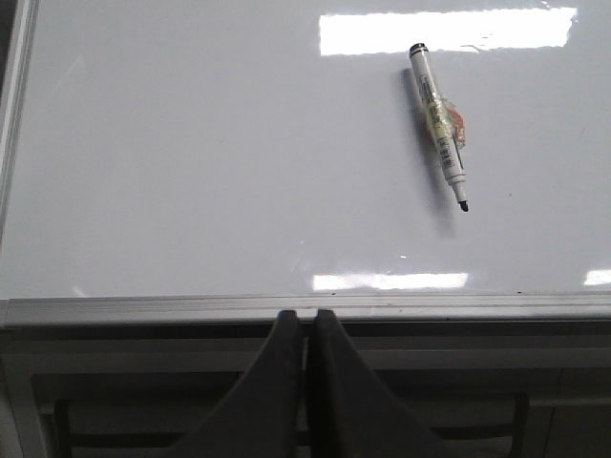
the whiteboard @ [209, 162] less than 200 millimetres from the end effector fingertips
Reply YES or NO.
Answer:
NO
the marker @ [440, 129] less than 200 millimetres from the end effector fingertips
Reply YES or NO.
Answer:
NO
